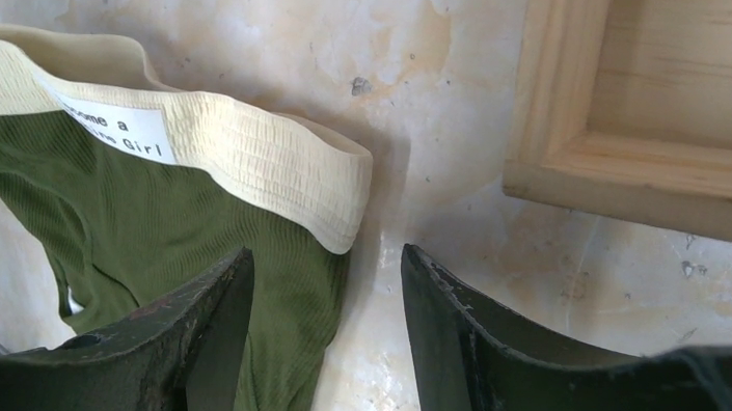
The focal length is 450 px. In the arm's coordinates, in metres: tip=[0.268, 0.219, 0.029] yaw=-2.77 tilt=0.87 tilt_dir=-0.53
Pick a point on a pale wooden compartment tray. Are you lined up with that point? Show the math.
Pale wooden compartment tray: at (647, 39)
Going straight down, the gripper lands at: (339, 249)
Error right in the image ≈ 0.079 m
Error up in the image ≈ 0.066 m
Image right, in the arm's axes = (cos(yaw), sin(yaw)) = (cos(-2.77), sin(-2.77)) = (-0.932, -0.363)
Image up, in the arm's axes = (-sin(yaw), cos(yaw)) = (0.363, -0.932)
Move = error right * image right + error up * image up = 0.079 * (-0.932, -0.363) + 0.066 * (0.363, -0.932) = (-0.050, -0.090) m
Target = tip + move = (0.268, 0.219) + (-0.050, -0.090) = (0.218, 0.129) m
Distance to move = sqrt((-0.050)^2 + (-0.090)^2) = 0.103 m
Lined up (within 0.02 m)? 0.103 >= 0.02, so no
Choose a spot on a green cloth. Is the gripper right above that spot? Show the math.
Green cloth: at (134, 220)
Going straight down, the gripper lands at: (339, 249)
Error right in the image ≈ -0.134 m
Error up in the image ≈ -0.014 m (as if seen from straight overhead; perspective puts the point's pixel above the landing spot)
Image right, in the arm's axes = (cos(yaw), sin(yaw)) = (cos(-2.77), sin(-2.77)) = (-0.932, -0.363)
Image up, in the arm's axes = (-sin(yaw), cos(yaw)) = (0.363, -0.932)
Move = error right * image right + error up * image up = -0.134 * (-0.932, -0.363) + (-0.014) * (0.363, -0.932) = (0.120, 0.062) m
Target = tip + move = (0.268, 0.219) + (0.120, 0.062) = (0.388, 0.281) m
Distance to move = sqrt(0.120^2 + 0.062^2) = 0.135 m
Lined up (within 0.02 m)? 0.135 >= 0.02, so no
